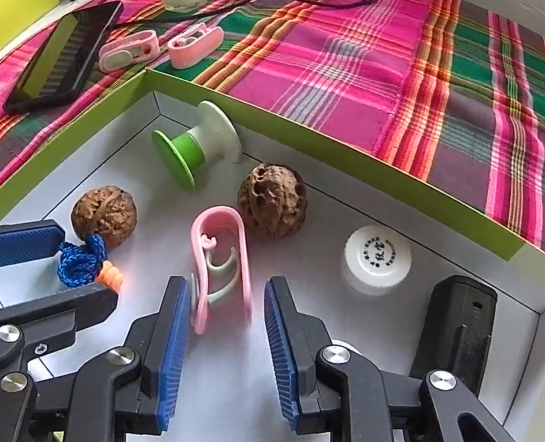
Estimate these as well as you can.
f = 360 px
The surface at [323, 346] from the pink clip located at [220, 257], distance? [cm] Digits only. 6.8
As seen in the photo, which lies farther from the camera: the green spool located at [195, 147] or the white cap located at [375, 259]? green spool
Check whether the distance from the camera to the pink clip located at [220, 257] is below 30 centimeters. Yes.
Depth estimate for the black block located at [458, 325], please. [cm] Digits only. 11.1
